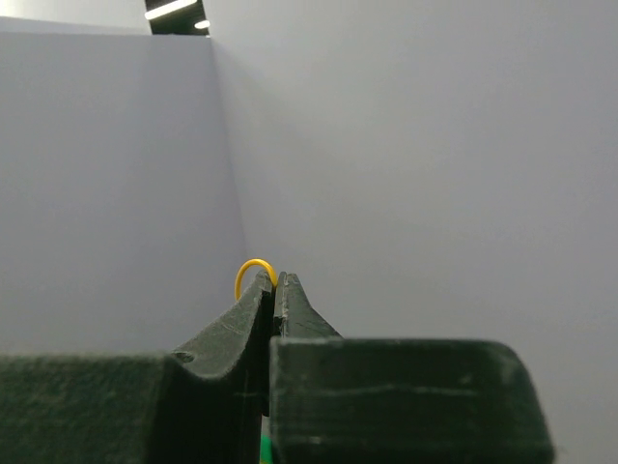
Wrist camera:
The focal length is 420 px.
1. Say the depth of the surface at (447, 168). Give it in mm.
The camera is 643mm from the surface at (447, 168).
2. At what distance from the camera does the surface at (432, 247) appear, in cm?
Its depth is about 69.8cm.
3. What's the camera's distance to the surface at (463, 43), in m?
0.562m or so.
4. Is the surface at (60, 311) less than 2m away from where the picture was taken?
yes
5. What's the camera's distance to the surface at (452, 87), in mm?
Its depth is about 598mm.
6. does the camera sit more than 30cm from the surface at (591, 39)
yes
